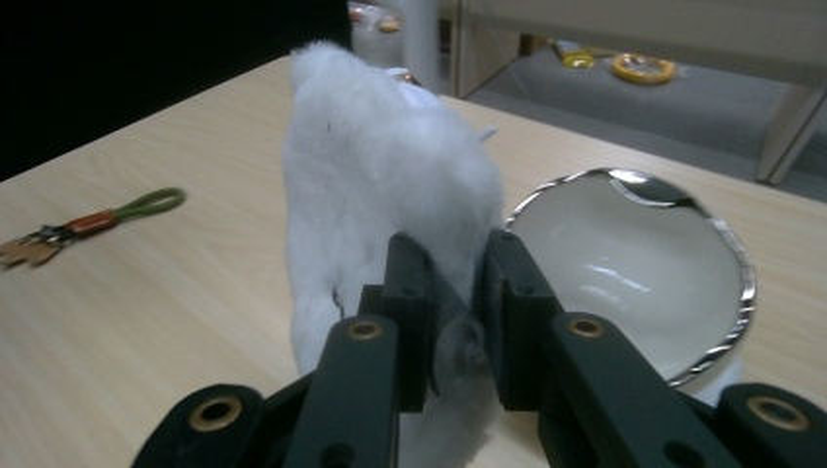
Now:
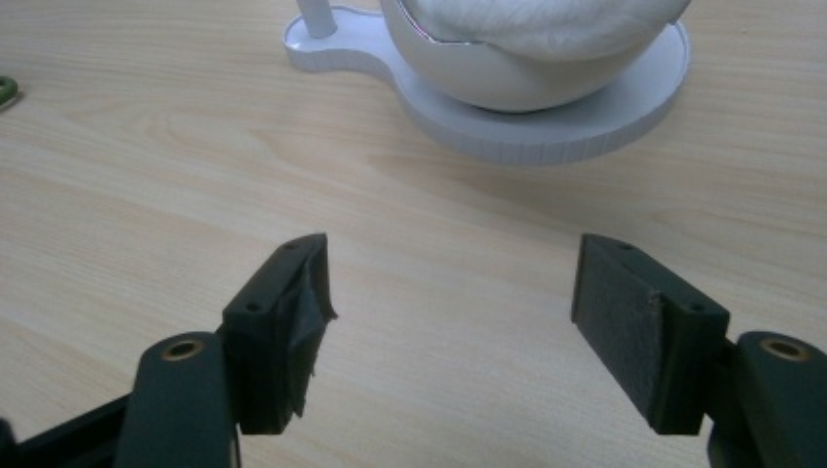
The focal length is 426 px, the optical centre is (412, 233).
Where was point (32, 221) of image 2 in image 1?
[163, 342]
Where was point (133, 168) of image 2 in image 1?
[251, 318]
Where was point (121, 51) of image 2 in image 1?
[264, 195]
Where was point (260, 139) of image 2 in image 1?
hidden
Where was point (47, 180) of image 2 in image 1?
[183, 305]
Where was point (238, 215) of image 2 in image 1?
hidden
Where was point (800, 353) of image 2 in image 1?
on the gripper
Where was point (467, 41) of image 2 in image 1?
hidden
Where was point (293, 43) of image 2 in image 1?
hidden
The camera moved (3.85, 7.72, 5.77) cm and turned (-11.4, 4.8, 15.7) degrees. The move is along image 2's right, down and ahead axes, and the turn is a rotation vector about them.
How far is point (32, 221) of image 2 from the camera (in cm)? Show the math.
In image 1: (163, 342)
Lens distortion: small
With the camera's turn undone = (163, 342) rotated by (11.4, -4.8, -15.7) degrees = (154, 327)
Parallax in x = 154 - 32 = 122 px
Pixels from centre = 154 - 412 = -258 px
Depth = (focal length * move right - pixels from centre * move ahead) / parallax = (426 * 3.85 - (-258) * 5.77) / 122 = (1640.1 - (-1488.66)) / 122 = 3128.76 / 122 = 25.6 cm
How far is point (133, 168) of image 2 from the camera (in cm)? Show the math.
In image 1: (251, 318)
Lens distortion: small
With the camera's turn undone = (251, 318) rotated by (11.4, -4.8, -15.7) degrees = (233, 280)
Parallax in y = 280 - 168 = 112 px
Pixels from centre = 280 - 233 = 47 px
Depth = (focal length * move down - pixels from centre * move ahead) / parallax = (426 * 7.72 - 47 * 5.77) / 112 = (3288.72 - 271.19) / 112 = 3017.53 / 112 = 26.9 cm
